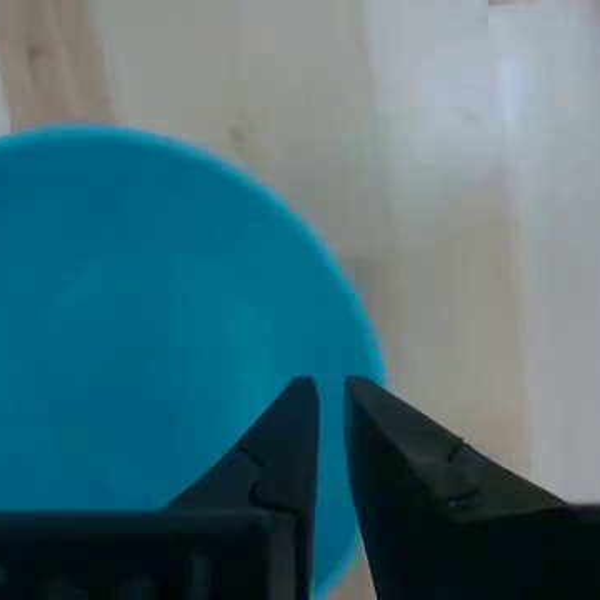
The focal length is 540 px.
lateral correction for the cyan-blue bowl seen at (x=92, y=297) = left
the cyan-blue bowl forward separation from fingertips along the gripper's pointing direction (inches) = 2.7
